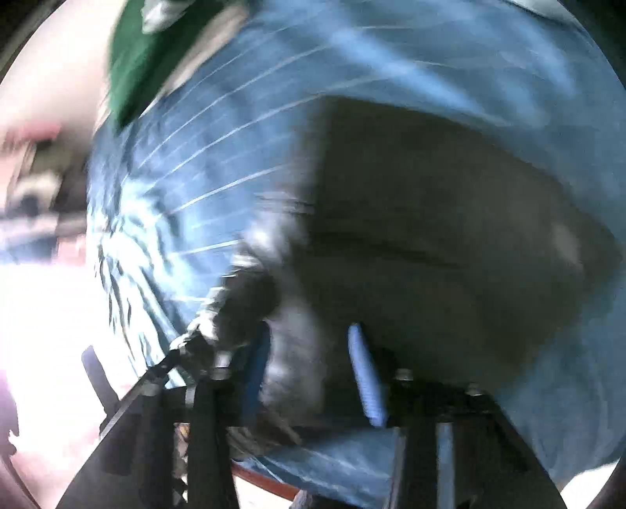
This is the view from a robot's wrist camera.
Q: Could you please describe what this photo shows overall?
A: A wrist or hand-held camera looks down past two dark gripper fingers with blue pads. Beyond them, a blurry dark piece of what looks like fabric lies on a wrinkled blue cloth or sheet with pale lines. A green item is at the top left, and the left side is brightly lit with some blurred items in the background.
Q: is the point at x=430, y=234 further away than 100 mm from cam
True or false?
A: true
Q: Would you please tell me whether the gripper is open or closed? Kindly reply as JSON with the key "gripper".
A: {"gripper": "open"}
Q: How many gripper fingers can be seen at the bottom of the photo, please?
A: There are two gripper fingers.
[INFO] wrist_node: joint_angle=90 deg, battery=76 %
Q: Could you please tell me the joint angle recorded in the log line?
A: 90 degrees
